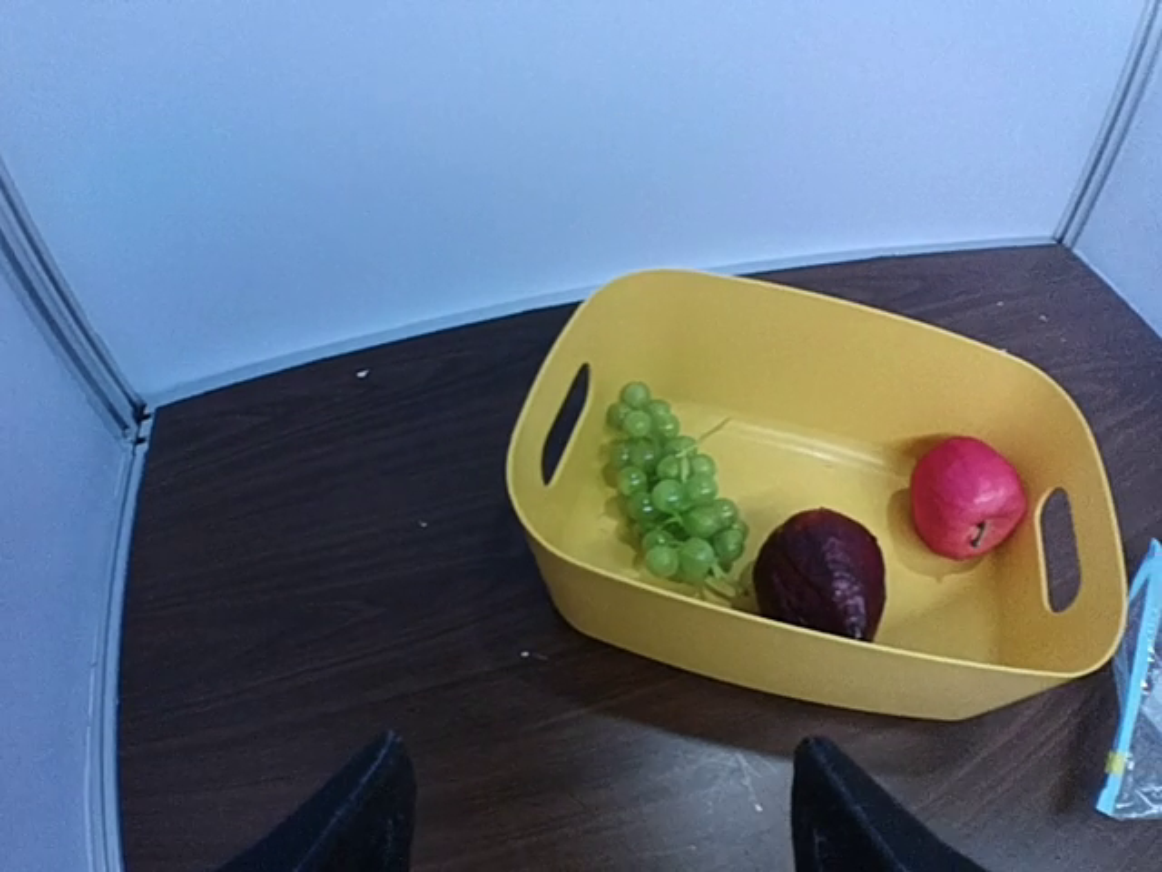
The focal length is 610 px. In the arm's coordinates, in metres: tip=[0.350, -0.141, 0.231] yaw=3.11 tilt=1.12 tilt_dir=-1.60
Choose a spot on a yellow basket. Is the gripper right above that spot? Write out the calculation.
Yellow basket: at (832, 389)
Spot straight below the gripper: (596, 846)
Offset right in the picture: about 0.152 m
Offset up in the picture: about 0.260 m
Picture right, in the arm's axes = (cos(yaw), sin(yaw)) = (cos(3.11), sin(3.11)) = (-1.000, 0.032)
Picture up, in the arm's axes = (-sin(yaw), cos(yaw)) = (-0.032, -1.000)
Move = offset right * picture right + offset up * picture up = 0.152 * (-1.000, 0.032) + 0.260 * (-0.032, -1.000) = (-0.160, -0.255) m
Goal = tip + move = (0.350, -0.141) + (-0.160, -0.255) = (0.190, -0.396) m
Length of the move = sqrt((-0.160)^2 + (-0.255)^2) = 0.301 m
Lined up (within 0.02 m)? 0.301 >= 0.02, so no
